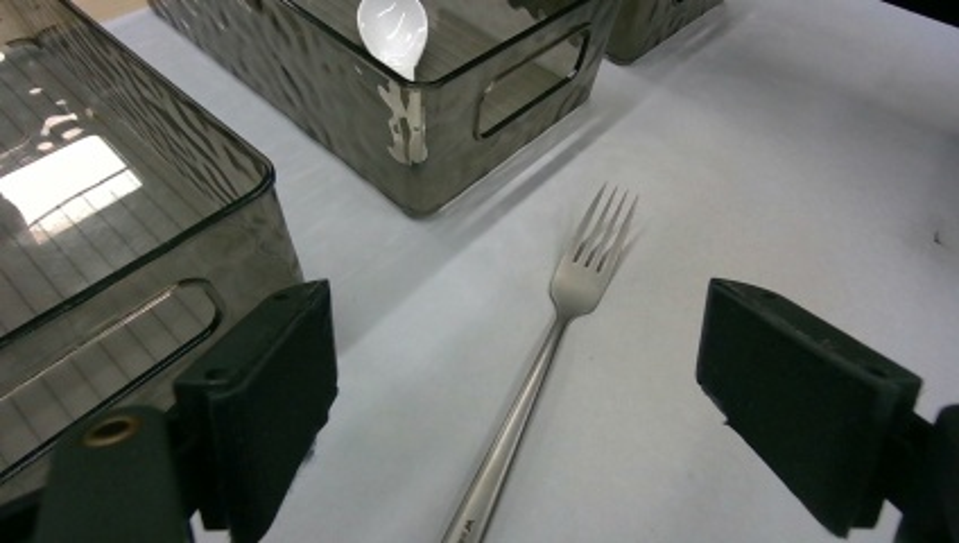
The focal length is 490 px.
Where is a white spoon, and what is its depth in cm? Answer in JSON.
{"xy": [387, 26], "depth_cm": 29.5}
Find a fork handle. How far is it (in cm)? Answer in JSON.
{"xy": [473, 514], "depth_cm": 16.7}
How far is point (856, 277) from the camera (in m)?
0.24
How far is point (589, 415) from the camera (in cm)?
19.2
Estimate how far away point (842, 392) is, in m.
0.07
